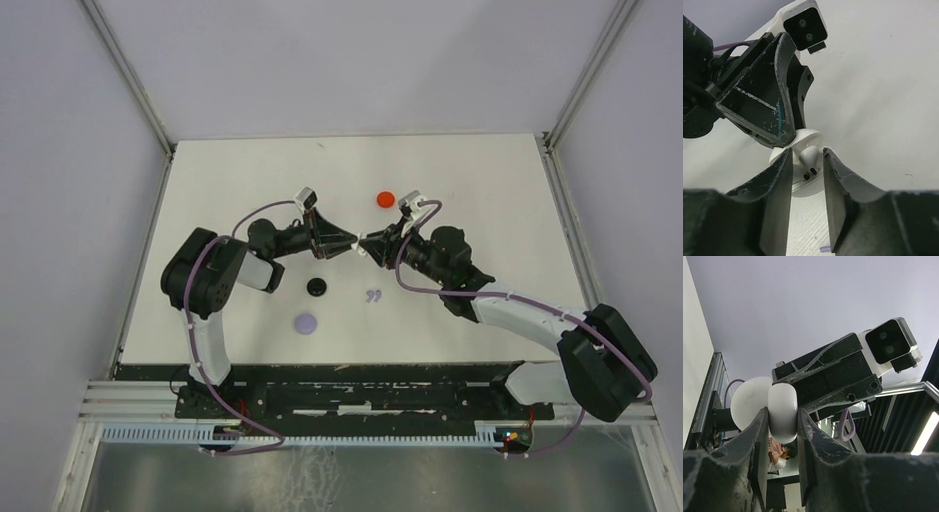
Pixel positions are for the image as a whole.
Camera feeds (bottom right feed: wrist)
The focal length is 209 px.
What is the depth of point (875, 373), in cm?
22.3
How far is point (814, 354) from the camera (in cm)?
23.1
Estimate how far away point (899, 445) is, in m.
3.056
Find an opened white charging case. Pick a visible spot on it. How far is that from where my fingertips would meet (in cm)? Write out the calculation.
Where the fingertips would meet: at (783, 410), depth ~ 14.9 cm
Opened white charging case: at (782, 411), depth ~ 13.7 cm
Forward = object depth - fingertip depth = 13.7 - 14.9 = -1.2 cm
Right of the fingertips ~ 0.0 cm
Down from the fingertips ~ 0.0 cm
Distance = sqrt(forward**2 + right**2 + down**2) = sqrt((-1.2)**2 + 0.0**2 + 0.0**2) = 1.2 cm
